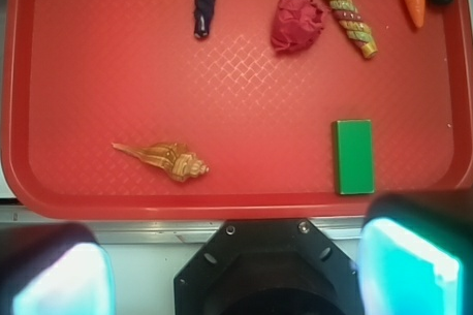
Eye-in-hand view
<question>how wide the green block @ 353,136 is?
(a) 3 centimeters
(b) 5 centimeters
(c) 2 centimeters</question>
<answer>a</answer>
<question>Can you measure the seashell @ 171,157 to the green block @ 353,136?
(a) 31 centimeters
(b) 7 centimeters
(c) 15 centimeters
(d) 4 centimeters</question>
<answer>c</answer>
<question>Estimate the physical length of the green block @ 353,136 from the picture.
(a) 13 centimeters
(b) 6 centimeters
(c) 3 centimeters</question>
<answer>b</answer>
